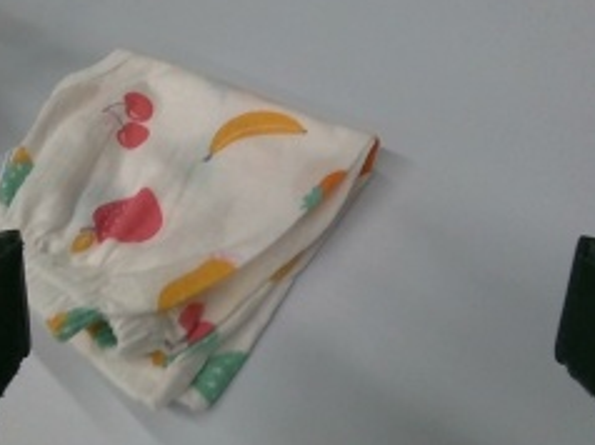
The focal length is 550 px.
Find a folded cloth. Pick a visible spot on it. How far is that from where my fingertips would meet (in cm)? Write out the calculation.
Where the fingertips would meet: pixel (279, 239), depth ≈ 11.2 cm
Folded cloth: pixel (176, 218), depth ≈ 22.7 cm
Forward = object depth - fingertip depth = 22.7 - 11.2 = 11.5 cm
Right of the fingertips ≈ -3.4 cm
Down from the fingertips ≈ -0.2 cm
Straight-line distance = sqrt(forward^2 + right^2 + down^2) = sqrt(11.5^2 + (-3.4)^2 + (-0.2)^2) = 12.0 cm
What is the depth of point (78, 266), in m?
0.207
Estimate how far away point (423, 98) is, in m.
0.250
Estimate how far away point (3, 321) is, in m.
0.080
